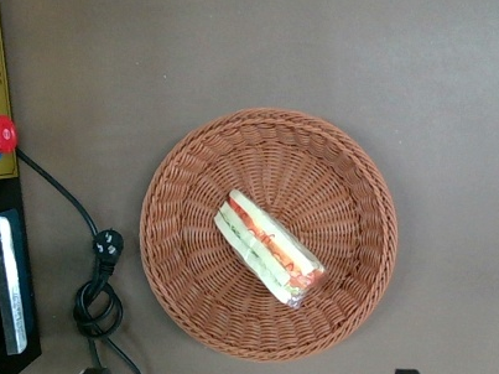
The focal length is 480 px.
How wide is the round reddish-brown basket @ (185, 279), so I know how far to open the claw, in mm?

290 mm

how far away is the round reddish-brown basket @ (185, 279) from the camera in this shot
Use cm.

58.7 cm

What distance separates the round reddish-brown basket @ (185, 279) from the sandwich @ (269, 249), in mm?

142 mm

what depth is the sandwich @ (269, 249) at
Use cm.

50.4 cm

